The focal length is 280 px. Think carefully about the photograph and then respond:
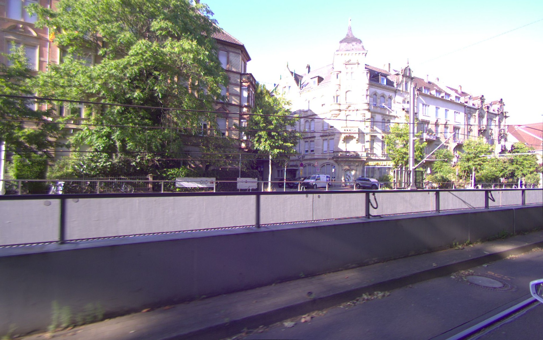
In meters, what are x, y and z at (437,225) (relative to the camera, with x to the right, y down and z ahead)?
(3.14, 0.98, 5.34)

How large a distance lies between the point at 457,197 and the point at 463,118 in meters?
46.6

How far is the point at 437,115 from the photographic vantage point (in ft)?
173

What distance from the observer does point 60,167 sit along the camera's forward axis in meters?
21.0

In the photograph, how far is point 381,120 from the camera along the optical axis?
4501cm

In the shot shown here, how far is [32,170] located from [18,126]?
477cm

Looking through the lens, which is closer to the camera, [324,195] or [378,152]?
[324,195]

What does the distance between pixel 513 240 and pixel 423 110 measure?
5174cm

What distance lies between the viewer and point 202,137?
25975mm

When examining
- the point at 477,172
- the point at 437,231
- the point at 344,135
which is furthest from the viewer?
the point at 477,172

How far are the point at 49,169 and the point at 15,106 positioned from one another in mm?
7839

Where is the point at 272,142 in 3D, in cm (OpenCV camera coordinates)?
(-7, -227, 2235)

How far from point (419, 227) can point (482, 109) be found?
7223cm

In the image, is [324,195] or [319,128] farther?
[319,128]

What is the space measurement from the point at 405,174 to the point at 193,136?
20895mm

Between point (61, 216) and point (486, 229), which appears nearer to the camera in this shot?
point (486, 229)

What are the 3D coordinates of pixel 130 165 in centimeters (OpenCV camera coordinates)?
(-1099, -50, 2137)

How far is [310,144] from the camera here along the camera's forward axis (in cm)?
4677

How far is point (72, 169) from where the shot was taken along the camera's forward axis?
64.9 feet

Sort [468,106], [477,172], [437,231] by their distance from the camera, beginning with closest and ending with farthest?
[437,231] → [477,172] → [468,106]

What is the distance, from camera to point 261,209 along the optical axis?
12.3m

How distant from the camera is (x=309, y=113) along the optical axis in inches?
1843

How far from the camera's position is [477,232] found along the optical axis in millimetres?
6127
